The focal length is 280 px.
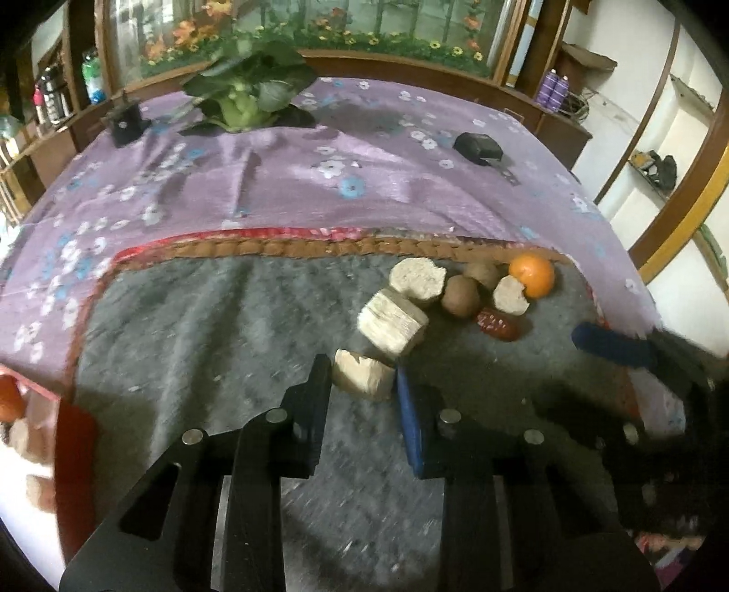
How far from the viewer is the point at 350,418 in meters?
0.119

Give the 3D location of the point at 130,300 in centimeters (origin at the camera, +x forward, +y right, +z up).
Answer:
(12.8, -14.1, -0.1)

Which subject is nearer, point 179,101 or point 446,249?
point 446,249

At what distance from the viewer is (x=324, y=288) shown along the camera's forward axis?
15.2 centimetres

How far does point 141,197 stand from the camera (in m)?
0.189

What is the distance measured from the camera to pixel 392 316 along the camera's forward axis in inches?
4.92

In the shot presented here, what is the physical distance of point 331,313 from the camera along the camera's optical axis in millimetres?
145

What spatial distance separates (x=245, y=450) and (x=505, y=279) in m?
0.161

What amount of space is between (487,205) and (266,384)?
0.232 meters

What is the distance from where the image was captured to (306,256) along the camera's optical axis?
6.30 inches

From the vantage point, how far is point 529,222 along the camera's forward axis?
229 millimetres

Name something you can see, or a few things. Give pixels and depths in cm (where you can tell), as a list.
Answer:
- red date (499,324): 14.4 cm
- black cup (125,123)
- leafy green vegetable (246,98): 21.7 cm
- purple flowered cloth (319,173): 21.4 cm
- orange fruit (9,401)
- black box (479,147): 26.3 cm

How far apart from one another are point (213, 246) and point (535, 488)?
187 mm

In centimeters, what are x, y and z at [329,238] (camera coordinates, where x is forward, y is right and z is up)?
(16.8, -1.9, 3.7)

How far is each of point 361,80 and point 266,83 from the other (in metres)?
0.303

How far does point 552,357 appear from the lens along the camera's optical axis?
0.147 meters

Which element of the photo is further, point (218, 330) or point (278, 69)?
point (278, 69)
